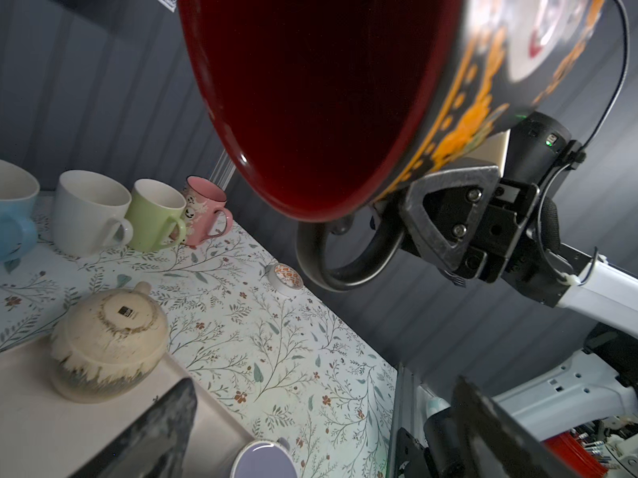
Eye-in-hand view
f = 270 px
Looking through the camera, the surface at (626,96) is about twenty inches away.
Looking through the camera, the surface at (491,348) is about twenty-six inches away.
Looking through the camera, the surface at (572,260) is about ten inches away.
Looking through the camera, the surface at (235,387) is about sixteen inches away.
